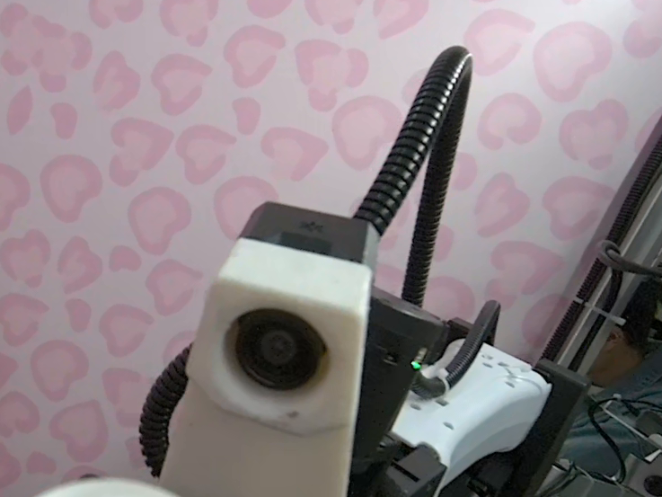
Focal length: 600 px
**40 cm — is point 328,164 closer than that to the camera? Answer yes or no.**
No

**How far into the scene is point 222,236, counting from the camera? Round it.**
70 cm

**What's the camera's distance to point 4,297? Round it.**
64 cm

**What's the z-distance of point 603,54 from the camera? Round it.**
77 cm

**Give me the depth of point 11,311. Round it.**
64 cm

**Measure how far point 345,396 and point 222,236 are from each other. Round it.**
58 cm

